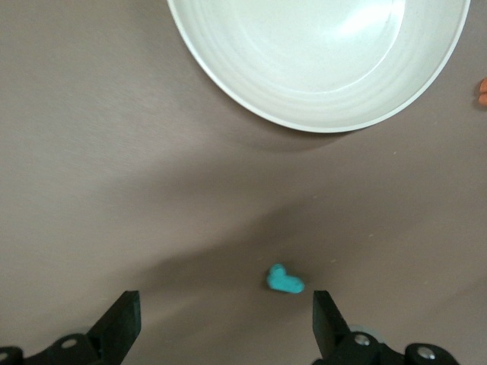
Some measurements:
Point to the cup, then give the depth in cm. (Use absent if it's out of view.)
absent
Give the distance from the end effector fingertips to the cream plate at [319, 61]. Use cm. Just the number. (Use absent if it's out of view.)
16.6
